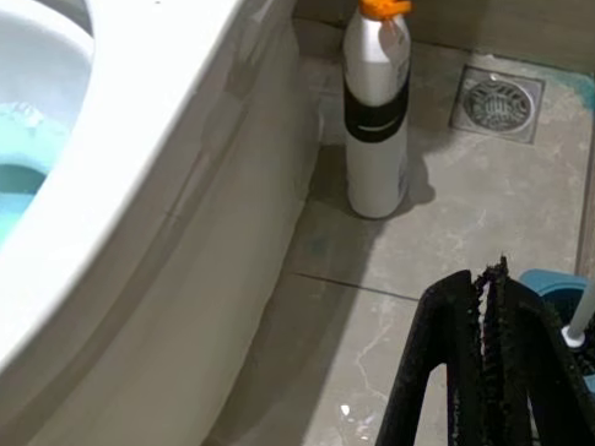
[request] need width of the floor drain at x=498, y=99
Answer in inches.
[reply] Approx. 3.7 inches
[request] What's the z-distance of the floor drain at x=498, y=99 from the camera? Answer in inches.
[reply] Approx. 36.6 inches
